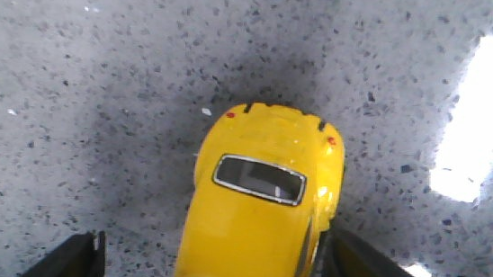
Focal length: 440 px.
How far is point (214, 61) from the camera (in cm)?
15.9
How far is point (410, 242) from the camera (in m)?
0.14
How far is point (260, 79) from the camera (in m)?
0.15
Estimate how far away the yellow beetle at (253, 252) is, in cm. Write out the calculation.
True size ≈ 3.9 cm
Edge pixels: (182, 236), (312, 266)
Apparent size = √((312 − 182)² + (266 − 236)²) = 133 px
Depth = focal length × true size ÷ apparent size = 440 × 3.9 ÷ 133 = 12.9 cm
